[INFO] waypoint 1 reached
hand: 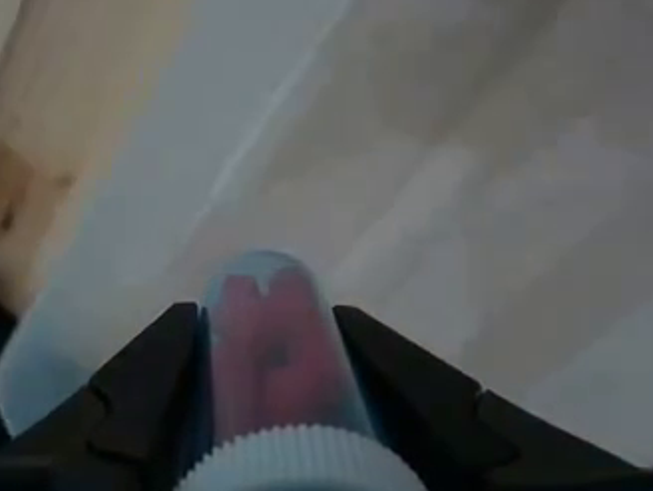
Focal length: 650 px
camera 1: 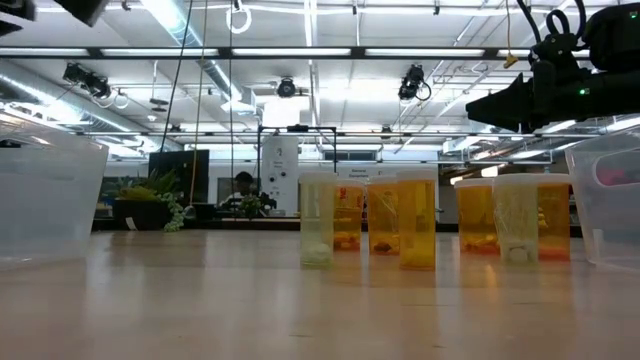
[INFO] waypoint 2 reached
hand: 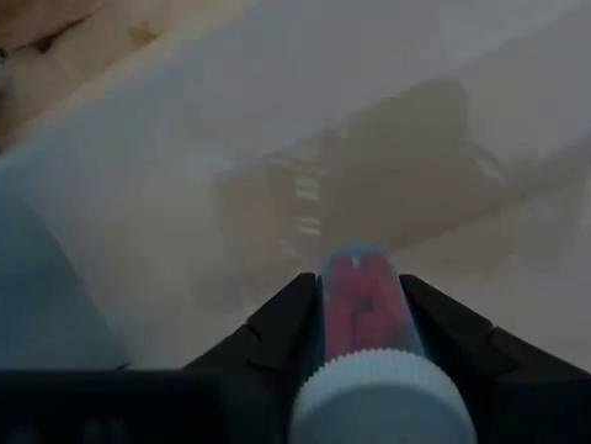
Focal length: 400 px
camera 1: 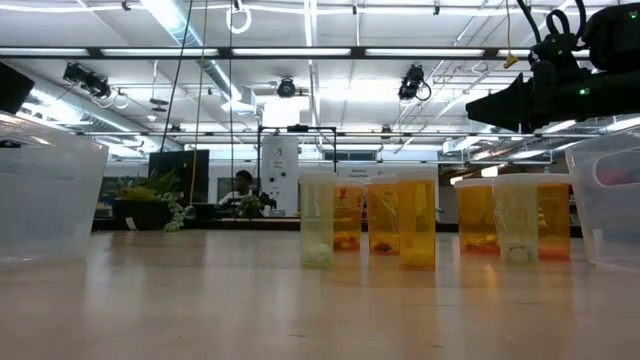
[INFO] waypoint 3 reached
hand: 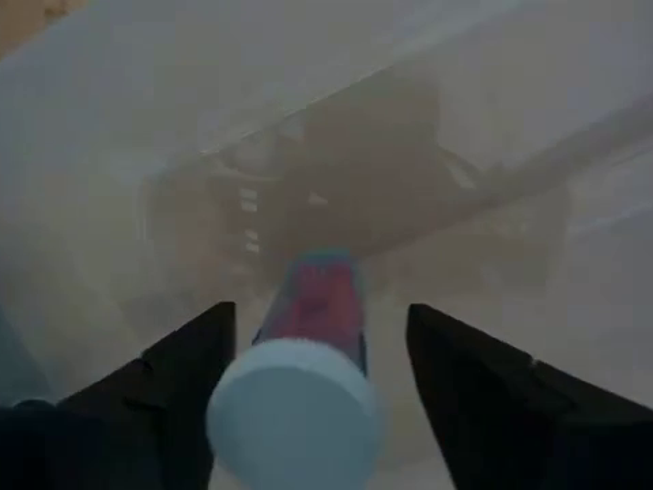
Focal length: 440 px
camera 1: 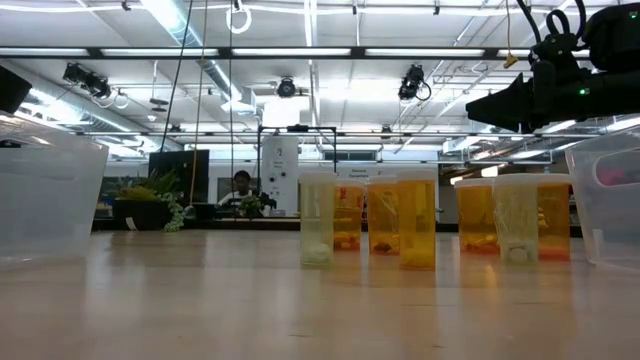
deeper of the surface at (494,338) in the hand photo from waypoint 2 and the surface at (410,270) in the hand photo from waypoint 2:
surface at (410,270) in the hand photo from waypoint 2
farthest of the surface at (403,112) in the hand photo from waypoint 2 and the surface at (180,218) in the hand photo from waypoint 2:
surface at (180,218) in the hand photo from waypoint 2
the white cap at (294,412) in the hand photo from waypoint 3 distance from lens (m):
0.066
